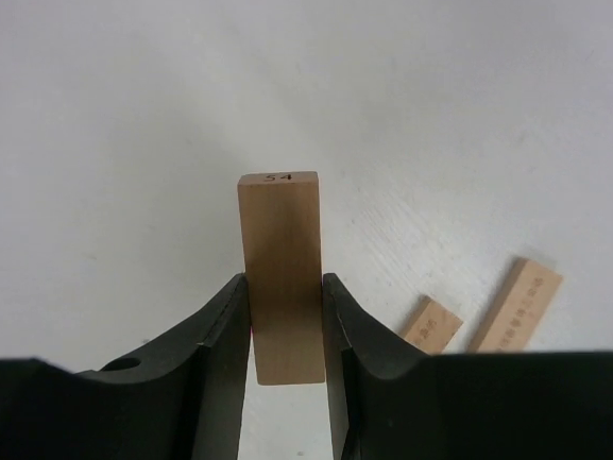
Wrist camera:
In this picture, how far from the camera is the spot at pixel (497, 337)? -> It's roughly 25.7 centimetres from the lens.
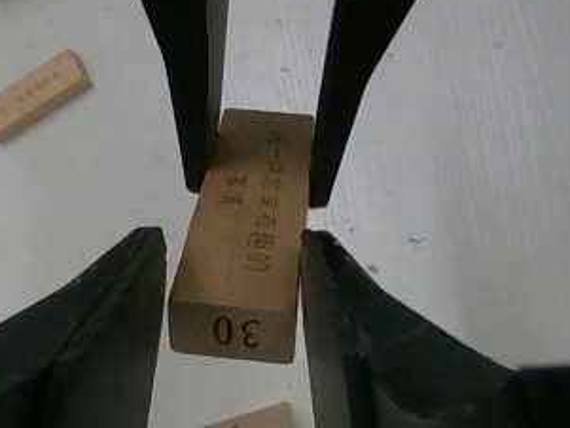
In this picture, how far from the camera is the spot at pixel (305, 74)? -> It's roughly 43.7 centimetres from the lens.
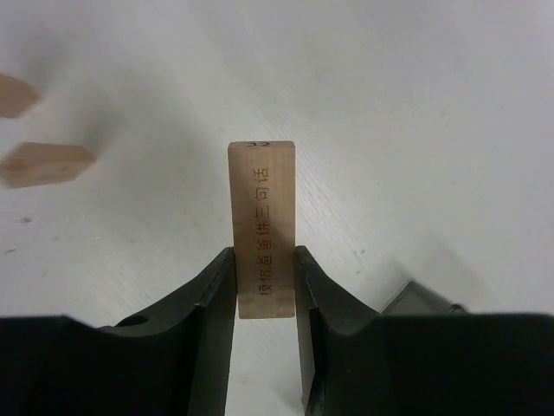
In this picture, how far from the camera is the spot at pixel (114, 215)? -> It's roughly 26.7 centimetres from the lens.
